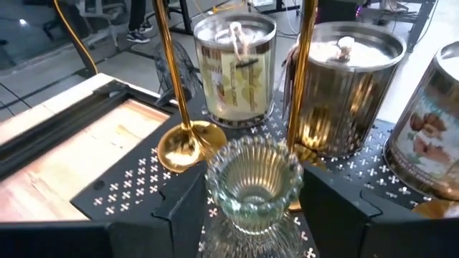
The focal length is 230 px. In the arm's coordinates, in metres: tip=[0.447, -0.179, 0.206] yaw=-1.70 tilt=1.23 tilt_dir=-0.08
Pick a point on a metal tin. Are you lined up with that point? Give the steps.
Metal tin: pixel (234, 36)
Where the gripper would land if lowered straight down: (256, 169)
Offset right in the image: about -0.008 m
Offset up in the image: about 0.129 m
Image right, in the arm's axes = (cos(yaw), sin(yaw)) = (cos(-1.70), sin(-1.70)) = (-0.129, -0.992)
Image up, in the arm's axes = (-sin(yaw), cos(yaw)) = (0.992, -0.129)
Move = offset right * image right + offset up * image up = -0.008 * (-0.129, -0.992) + 0.129 * (0.992, -0.129) = (0.129, -0.009) m
Target = tip + move = (0.447, -0.179) + (0.129, -0.009) = (0.576, -0.188) m
Length of the move = sqrt(0.129^2 + (-0.009)^2) = 0.129 m
Lined up (within 0.02 m)? 0.129 >= 0.02, so no
